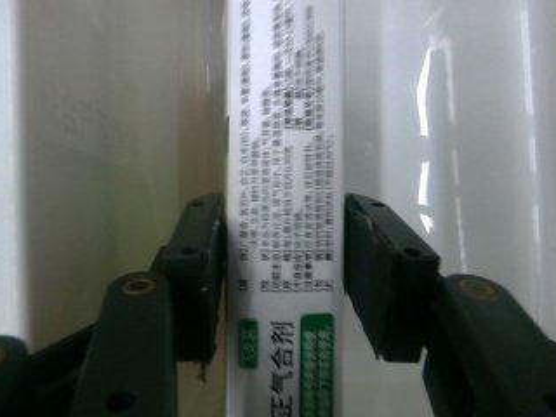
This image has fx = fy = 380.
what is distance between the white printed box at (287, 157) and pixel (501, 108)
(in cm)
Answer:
15 cm.
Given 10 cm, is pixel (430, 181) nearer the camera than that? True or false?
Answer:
False.
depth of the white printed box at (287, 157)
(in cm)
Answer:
8 cm.
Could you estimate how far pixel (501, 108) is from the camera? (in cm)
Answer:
19 cm.
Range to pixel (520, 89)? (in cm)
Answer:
19 cm.
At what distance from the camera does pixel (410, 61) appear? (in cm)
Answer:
19 cm.
